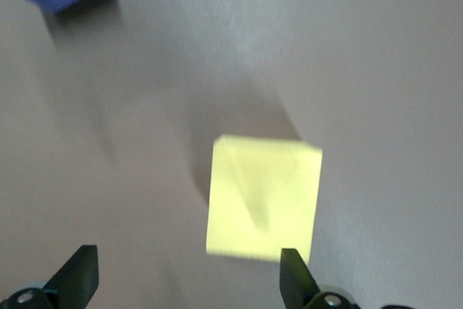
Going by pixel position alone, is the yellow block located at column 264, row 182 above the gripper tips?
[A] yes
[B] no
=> A
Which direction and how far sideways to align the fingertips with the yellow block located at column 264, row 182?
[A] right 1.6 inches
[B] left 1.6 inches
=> A
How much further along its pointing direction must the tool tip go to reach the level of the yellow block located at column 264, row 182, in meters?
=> 0.013 meters.
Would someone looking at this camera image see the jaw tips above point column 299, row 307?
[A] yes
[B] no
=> A
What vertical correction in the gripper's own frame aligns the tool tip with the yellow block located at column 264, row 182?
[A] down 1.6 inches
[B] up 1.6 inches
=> B
